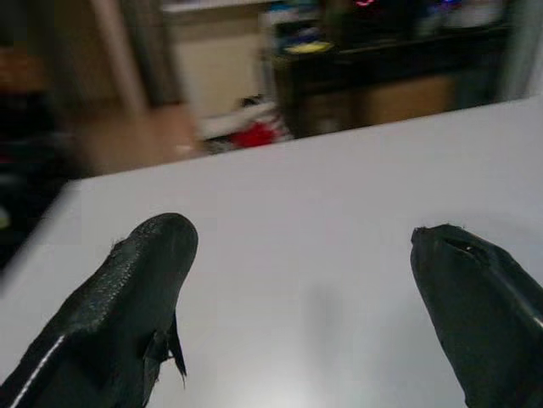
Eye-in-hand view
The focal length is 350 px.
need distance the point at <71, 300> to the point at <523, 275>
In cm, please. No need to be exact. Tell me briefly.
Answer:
Somewhere around 9 cm.
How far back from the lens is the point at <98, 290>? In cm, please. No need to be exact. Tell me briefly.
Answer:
It's roughly 6 cm from the lens.
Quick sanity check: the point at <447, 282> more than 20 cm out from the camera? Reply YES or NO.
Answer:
NO
